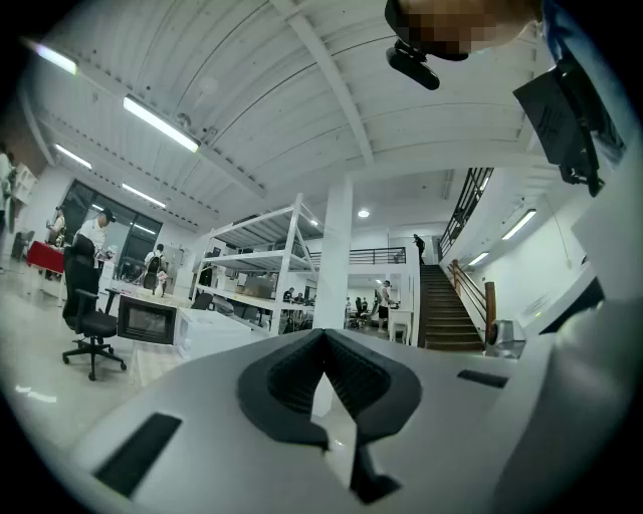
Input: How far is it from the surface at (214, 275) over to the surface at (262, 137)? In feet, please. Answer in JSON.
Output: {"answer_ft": 15.8}
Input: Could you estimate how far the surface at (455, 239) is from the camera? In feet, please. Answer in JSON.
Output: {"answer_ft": 13.2}
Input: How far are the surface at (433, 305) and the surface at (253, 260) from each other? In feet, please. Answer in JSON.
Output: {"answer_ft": 14.1}
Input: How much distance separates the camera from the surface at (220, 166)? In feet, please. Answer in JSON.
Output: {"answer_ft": 5.8}
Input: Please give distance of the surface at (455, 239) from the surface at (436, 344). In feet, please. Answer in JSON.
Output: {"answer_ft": 12.0}
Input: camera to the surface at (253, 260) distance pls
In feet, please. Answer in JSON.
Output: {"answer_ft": 5.3}
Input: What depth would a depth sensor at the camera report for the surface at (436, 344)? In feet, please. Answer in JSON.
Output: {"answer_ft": 7.2}
